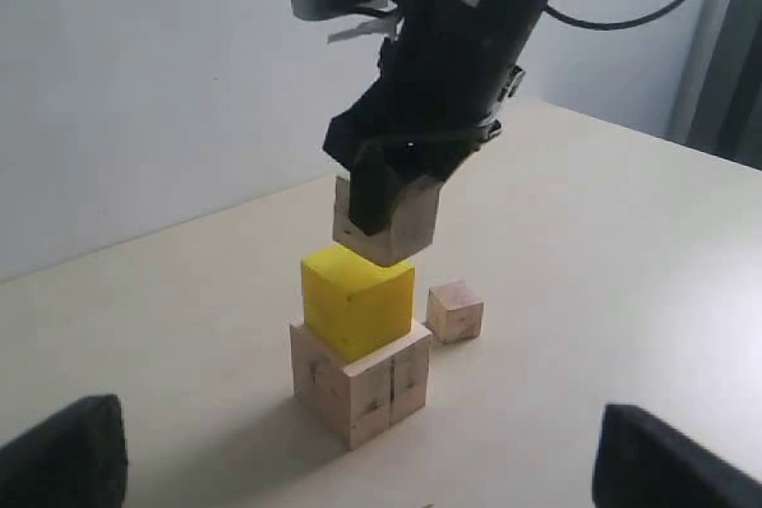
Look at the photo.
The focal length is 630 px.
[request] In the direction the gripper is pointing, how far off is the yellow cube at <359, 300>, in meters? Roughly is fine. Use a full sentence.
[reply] The approach-axis offset between the TCP and the yellow cube at <359, 300> is 0.29 m.
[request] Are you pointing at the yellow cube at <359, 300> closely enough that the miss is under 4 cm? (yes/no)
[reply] no
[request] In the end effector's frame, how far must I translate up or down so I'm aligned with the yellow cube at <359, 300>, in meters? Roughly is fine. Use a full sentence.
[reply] The gripper's vertical error to the yellow cube at <359, 300>, expressed in its own frame, is 0.09 m down.
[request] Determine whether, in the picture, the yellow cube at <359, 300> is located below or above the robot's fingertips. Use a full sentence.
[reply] The yellow cube at <359, 300> appears above the robot's fingertips in the picture.
